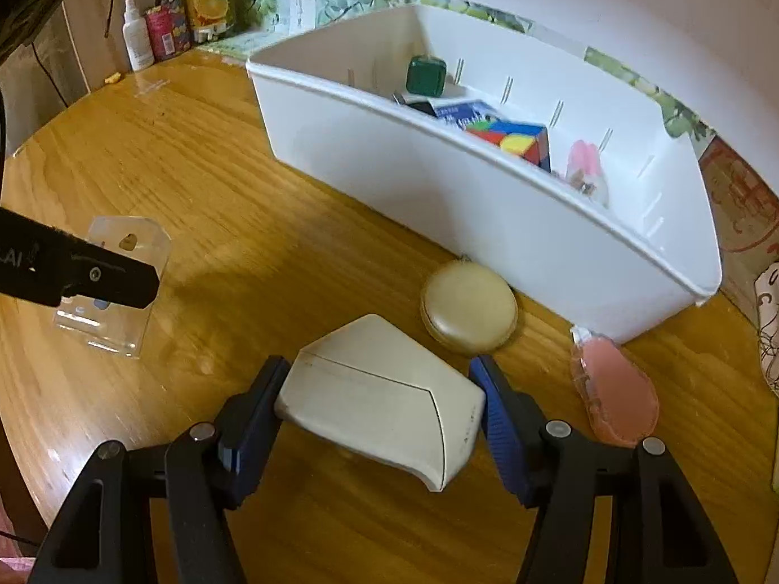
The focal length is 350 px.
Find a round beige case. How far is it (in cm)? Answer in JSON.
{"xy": [469, 315], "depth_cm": 17.6}
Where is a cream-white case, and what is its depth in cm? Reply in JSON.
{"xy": [382, 407], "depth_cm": 9.7}
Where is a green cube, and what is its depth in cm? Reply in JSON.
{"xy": [424, 76], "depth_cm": 30.6}
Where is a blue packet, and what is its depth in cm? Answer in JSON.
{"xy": [461, 112], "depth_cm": 25.3}
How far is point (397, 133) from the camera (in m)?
0.162
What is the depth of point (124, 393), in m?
0.151
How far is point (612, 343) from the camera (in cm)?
17.1
